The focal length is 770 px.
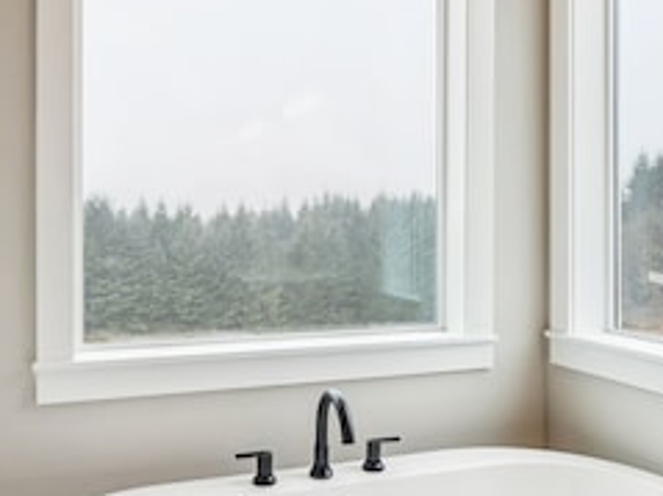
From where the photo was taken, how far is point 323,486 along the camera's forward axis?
1974 mm

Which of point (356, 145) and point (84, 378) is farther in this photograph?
point (356, 145)

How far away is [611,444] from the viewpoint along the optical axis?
89.1 inches

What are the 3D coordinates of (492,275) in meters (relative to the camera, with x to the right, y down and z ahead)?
(0.51, 0.08, 2.42)

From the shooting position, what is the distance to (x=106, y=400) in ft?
6.68

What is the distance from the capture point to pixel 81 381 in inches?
78.7

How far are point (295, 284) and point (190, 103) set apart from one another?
24.4 inches

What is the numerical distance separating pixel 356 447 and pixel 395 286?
0.51 metres

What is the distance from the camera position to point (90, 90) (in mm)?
2115

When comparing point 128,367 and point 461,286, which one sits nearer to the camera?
point 128,367

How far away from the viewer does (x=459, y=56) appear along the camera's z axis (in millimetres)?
2412

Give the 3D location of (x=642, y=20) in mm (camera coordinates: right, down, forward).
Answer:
(945, -693, 2285)

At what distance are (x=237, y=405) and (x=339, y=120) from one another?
913 mm

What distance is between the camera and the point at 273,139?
2.31m

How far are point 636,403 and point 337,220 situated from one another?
102 centimetres

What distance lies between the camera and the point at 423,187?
8.15 feet

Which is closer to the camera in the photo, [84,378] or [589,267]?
[84,378]

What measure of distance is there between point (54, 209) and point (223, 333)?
601 millimetres

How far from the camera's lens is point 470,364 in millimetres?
2399

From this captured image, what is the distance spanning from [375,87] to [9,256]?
3.89ft

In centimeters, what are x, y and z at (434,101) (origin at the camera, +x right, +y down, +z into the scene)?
(34, -48, 248)
